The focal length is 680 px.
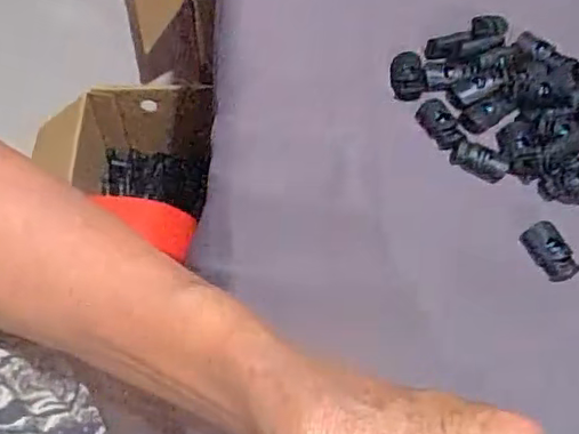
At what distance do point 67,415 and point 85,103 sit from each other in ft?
1.95

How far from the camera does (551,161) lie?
35.6 cm

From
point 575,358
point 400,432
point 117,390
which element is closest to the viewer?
point 400,432

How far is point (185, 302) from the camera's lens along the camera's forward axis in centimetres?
24.3

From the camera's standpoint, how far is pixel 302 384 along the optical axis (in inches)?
8.59

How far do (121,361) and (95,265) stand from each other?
0.04 metres

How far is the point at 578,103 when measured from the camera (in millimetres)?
372

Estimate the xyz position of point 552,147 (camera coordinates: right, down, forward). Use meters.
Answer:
(0.131, -0.034, 0.356)

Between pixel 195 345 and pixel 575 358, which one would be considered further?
pixel 575 358

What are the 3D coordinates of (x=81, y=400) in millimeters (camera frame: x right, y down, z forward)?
(-106, 94, 334)

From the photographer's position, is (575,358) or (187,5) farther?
(187,5)

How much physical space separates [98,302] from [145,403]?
104 millimetres

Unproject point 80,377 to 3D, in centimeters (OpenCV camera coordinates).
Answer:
(-10.8, 8.3, 34.1)

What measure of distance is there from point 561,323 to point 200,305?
1.090 ft

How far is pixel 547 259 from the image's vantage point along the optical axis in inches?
12.85

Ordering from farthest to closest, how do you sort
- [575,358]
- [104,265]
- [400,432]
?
[575,358]
[104,265]
[400,432]

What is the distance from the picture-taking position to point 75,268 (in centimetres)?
26.5

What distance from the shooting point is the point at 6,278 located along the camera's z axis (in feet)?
0.89

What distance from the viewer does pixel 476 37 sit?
0.39 metres

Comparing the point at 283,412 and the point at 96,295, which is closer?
the point at 283,412

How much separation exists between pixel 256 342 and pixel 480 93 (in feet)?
0.70

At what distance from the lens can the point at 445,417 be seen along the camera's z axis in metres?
0.21

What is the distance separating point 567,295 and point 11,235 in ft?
1.22
